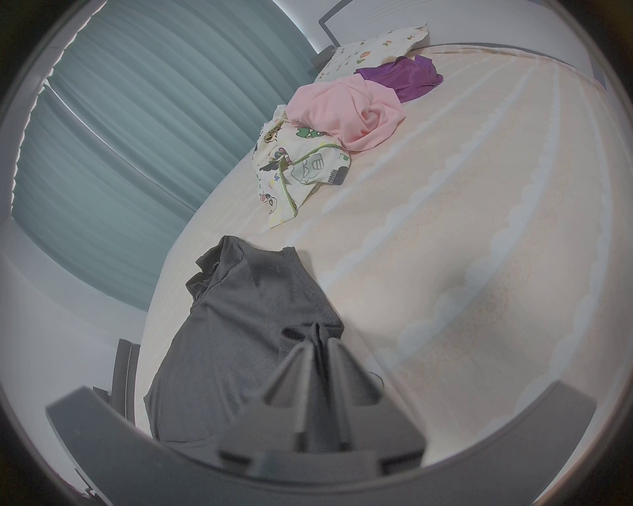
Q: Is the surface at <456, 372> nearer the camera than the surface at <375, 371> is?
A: Yes
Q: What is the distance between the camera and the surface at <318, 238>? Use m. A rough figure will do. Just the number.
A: 0.18
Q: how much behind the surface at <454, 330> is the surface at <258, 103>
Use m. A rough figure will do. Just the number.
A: 0.96
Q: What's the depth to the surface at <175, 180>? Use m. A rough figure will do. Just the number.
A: 1.11
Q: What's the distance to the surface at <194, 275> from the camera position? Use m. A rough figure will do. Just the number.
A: 0.26
